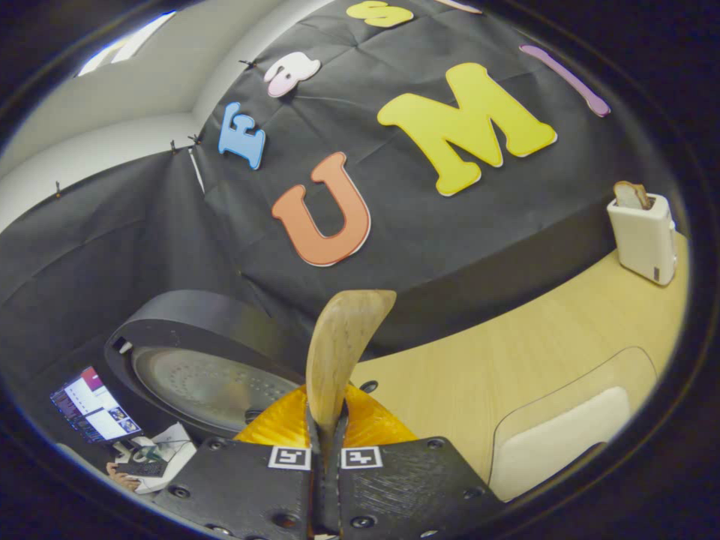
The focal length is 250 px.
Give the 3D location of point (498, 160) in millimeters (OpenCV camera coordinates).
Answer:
(326, -289, 449)

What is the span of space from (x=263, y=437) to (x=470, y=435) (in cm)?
36.7

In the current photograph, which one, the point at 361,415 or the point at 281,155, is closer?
the point at 361,415

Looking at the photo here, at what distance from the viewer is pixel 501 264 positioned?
542 mm

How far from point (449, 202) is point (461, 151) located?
14.7 centimetres

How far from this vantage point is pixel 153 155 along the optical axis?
2.609 ft

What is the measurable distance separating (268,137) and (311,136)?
202 mm

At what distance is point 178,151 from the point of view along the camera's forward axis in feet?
2.92

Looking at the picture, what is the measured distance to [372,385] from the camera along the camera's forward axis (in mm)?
576

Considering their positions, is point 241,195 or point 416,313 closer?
point 416,313

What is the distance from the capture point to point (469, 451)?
24.0cm

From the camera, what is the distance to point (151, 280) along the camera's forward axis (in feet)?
2.33

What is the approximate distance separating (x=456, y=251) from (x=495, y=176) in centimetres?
23.6

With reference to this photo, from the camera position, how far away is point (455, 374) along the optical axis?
0.45 meters

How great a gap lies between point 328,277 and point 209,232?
58.9 cm

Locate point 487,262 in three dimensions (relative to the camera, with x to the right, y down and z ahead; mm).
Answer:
(317, -27, 556)

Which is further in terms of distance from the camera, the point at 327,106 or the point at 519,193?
the point at 327,106

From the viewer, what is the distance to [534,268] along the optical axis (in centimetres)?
50.9

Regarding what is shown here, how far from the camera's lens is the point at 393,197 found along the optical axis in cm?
61.6

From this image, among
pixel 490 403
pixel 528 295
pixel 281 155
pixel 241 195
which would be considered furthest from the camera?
pixel 241 195

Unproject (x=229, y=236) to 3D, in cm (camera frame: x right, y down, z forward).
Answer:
(-54.7, -17.5, 93.6)

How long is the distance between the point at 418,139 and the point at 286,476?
26.19 inches

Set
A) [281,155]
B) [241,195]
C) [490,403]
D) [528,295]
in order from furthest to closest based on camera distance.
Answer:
[241,195]
[281,155]
[528,295]
[490,403]
